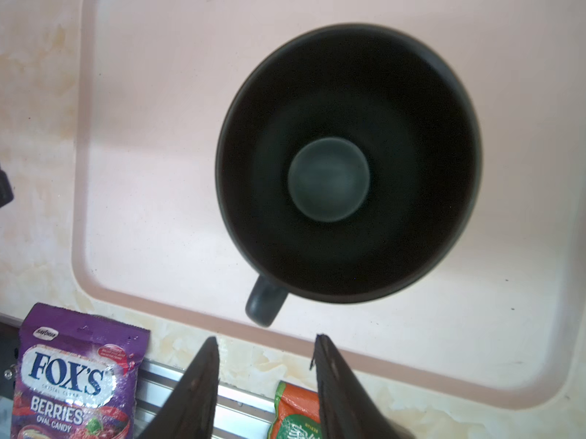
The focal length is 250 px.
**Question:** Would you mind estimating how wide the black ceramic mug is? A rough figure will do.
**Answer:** 9 cm

